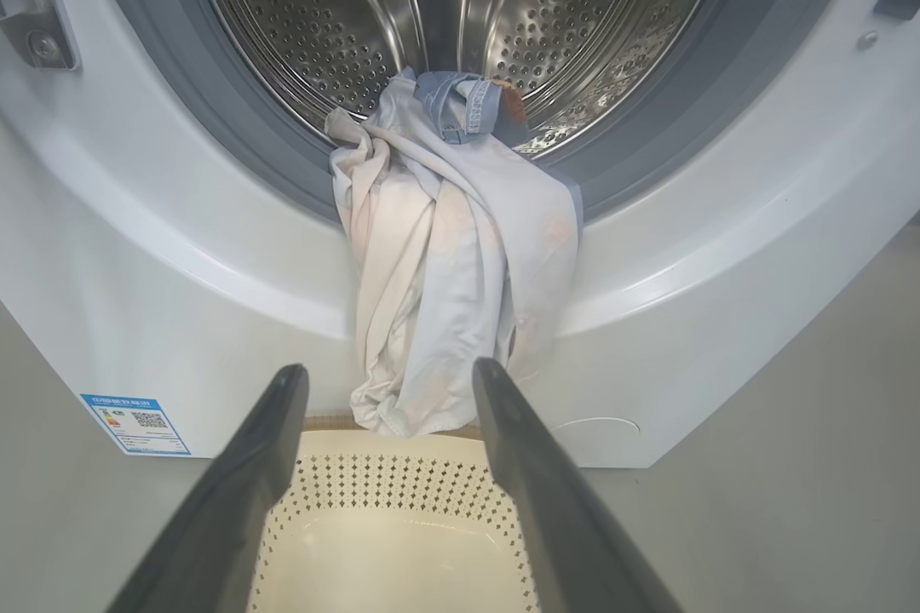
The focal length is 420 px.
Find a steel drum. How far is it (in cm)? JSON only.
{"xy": [368, 42], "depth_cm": 45.6}
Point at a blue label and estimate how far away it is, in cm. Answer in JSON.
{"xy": [133, 424], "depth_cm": 35.4}
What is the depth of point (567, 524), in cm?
6.1
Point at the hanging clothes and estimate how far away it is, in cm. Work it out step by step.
Position in the image: (454, 254)
Edge pixels: (354, 257), (581, 235)
Apparent size = √((581 - 354)² + (257 - 235)²) = 228 px
True size ≈ 12.9 cm
Distance from the camera = focal length · true size / apparent size = 420 · 12.9 / 228 = 23.8 cm
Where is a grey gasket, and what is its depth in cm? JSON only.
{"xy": [241, 128], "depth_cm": 20.4}
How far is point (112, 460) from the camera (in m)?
0.414
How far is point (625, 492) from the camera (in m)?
0.433
